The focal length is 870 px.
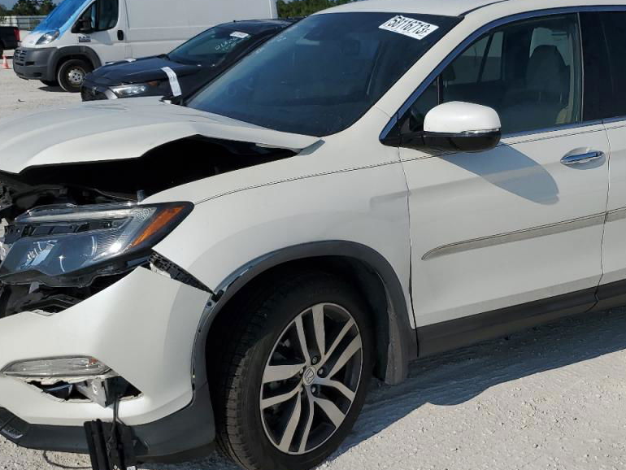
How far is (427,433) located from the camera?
378 centimetres

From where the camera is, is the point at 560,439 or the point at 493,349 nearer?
the point at 560,439

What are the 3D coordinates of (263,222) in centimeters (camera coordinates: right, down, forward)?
(-17, -4, 310)

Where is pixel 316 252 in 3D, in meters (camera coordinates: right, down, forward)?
(0.01, 0.06, 3.23)

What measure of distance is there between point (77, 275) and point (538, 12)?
2370mm

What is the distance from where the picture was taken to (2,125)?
3.77 m

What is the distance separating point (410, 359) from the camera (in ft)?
11.9

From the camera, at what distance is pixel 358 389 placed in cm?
354

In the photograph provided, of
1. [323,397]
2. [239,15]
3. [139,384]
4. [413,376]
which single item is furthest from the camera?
[239,15]

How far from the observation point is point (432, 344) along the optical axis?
3670 mm

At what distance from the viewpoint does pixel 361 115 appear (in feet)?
11.6

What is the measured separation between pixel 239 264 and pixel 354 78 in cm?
120

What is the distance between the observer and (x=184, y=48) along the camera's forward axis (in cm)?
1409

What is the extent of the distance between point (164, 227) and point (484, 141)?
1.27m

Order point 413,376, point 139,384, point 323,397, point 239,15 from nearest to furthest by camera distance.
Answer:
point 139,384 → point 323,397 → point 413,376 → point 239,15

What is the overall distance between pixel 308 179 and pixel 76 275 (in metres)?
0.90

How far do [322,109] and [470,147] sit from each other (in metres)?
0.70

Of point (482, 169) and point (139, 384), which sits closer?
point (139, 384)

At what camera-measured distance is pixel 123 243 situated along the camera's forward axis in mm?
2927

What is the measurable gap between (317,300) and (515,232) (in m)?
1.01

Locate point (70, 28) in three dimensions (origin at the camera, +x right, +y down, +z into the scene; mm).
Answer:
(-4852, -4133, 17822)

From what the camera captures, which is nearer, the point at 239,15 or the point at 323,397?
the point at 323,397

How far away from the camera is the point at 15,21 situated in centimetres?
4868
